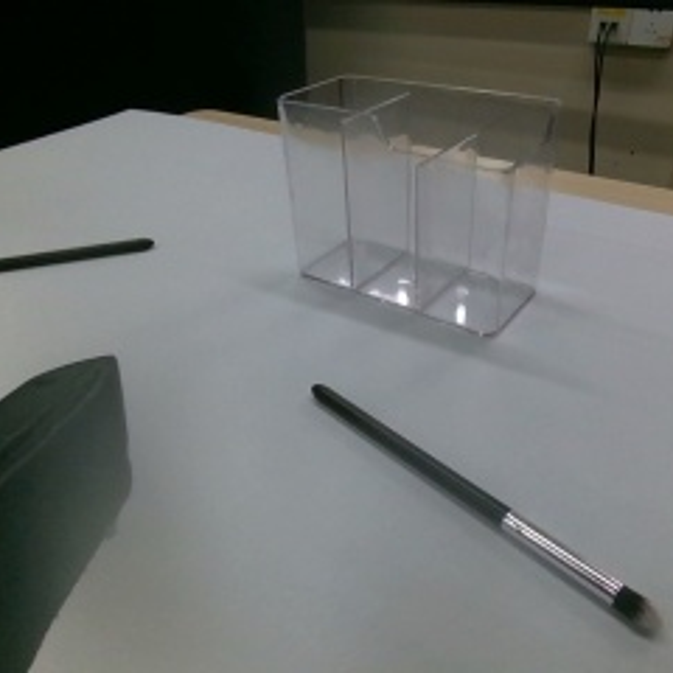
The organizer is how far from the camera (meters)? -> 0.269
For a two-finger grasp, how wide is the organizer (meters)? -> 0.131
